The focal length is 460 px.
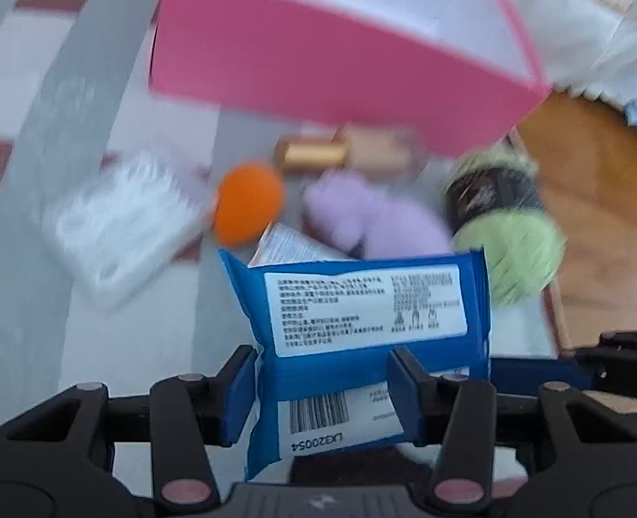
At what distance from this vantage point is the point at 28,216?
24.2 centimetres

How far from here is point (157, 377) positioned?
237 mm

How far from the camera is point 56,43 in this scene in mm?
298

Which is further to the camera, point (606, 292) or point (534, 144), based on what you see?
point (534, 144)

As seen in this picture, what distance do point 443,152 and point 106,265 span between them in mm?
277

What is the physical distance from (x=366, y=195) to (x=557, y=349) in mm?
220

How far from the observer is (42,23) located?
30.1cm

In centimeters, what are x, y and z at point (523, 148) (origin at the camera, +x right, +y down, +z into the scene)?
(22.8, -12.3, 47.3)

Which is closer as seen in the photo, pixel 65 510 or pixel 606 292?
pixel 65 510

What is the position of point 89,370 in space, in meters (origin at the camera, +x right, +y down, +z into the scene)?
(-0.122, 0.060, 0.223)

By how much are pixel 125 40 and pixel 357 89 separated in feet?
0.633

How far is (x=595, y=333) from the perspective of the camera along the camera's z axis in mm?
398

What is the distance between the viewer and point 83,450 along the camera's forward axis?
68 mm

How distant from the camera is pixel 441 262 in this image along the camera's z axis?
18.1 cm

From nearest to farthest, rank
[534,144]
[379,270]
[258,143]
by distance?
[379,270] < [258,143] < [534,144]

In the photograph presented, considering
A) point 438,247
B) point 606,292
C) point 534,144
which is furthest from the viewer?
point 534,144

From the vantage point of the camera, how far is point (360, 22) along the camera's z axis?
260 millimetres

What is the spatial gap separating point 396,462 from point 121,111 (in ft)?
0.972

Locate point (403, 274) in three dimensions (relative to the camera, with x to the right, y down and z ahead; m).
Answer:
(0.032, 0.006, 0.172)

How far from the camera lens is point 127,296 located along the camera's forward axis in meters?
0.249

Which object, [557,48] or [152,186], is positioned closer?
[152,186]

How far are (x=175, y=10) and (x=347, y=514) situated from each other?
0.287 metres

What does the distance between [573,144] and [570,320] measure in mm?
272
